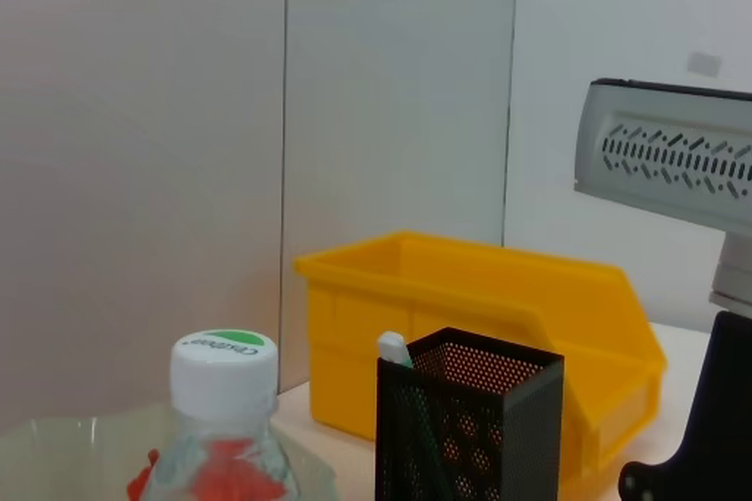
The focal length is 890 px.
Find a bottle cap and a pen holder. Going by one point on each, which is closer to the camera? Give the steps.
Bottle cap: at (223, 369), depth: about 24.7 cm
Pen holder: at (468, 419), depth: about 42.6 cm
Compare the depths: 24.7 < 42.6
Answer: bottle cap
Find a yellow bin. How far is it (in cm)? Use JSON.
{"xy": [412, 284], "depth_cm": 55.9}
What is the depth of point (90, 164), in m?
0.515
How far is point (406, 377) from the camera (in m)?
0.443
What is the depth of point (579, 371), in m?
0.625
